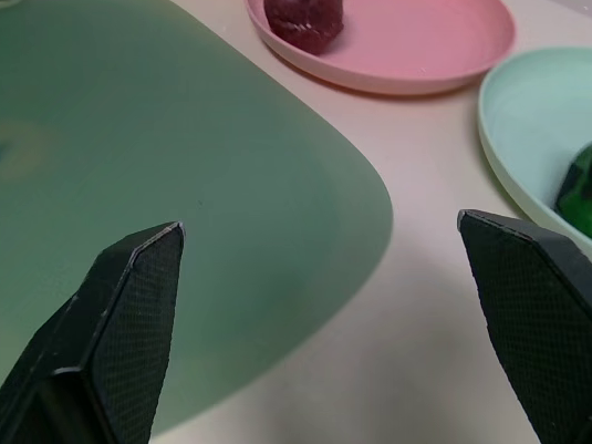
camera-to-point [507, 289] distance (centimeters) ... 8.5
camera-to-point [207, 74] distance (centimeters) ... 27.0
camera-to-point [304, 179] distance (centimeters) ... 22.2
